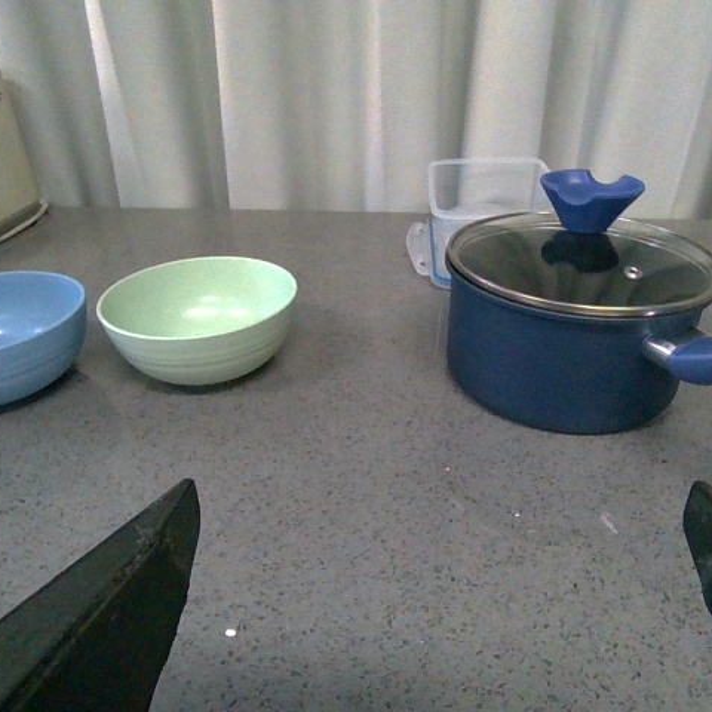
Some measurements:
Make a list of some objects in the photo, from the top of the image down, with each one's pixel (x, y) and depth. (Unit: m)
clear plastic container: [463, 192]; 0.731 m
light green bowl: [205, 319]; 0.466 m

